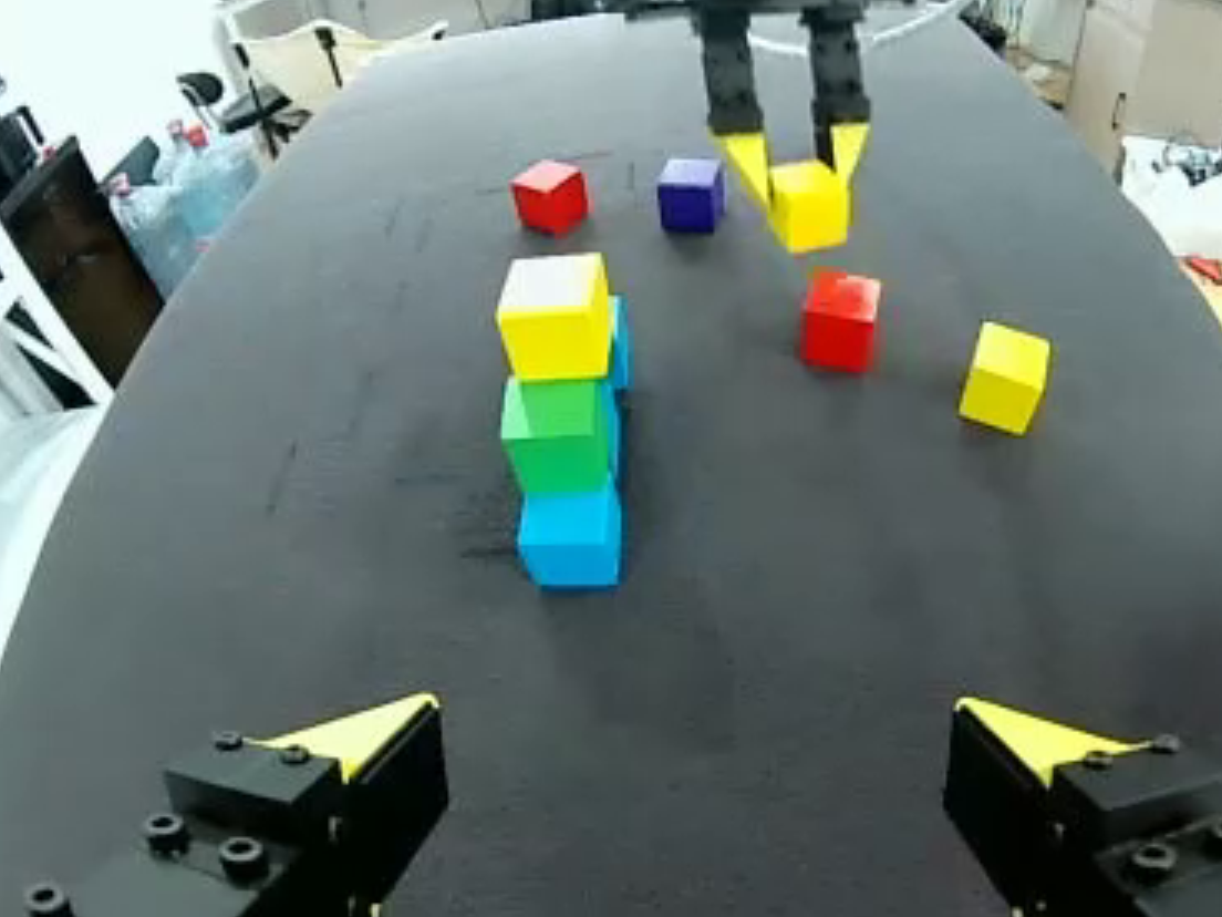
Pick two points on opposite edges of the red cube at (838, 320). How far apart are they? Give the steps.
True size ≈ 4.2 cm
Edges: (833, 366), (845, 274)
Apparent size = √((845 - 833)² + (366 - 274)²) = 93 px
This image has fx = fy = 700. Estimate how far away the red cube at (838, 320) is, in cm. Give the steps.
Distance from the camera = focal length × true size / apparent size = 700 × 4.2 / 93 = 31.6 cm
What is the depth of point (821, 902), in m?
0.178
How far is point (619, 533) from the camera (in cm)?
25.1
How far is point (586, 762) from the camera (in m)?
0.210
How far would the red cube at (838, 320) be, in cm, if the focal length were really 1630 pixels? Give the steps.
Distance from the camera = focal length × true size / apparent size = 1630 × 4.2 / 93 = 73.6 cm
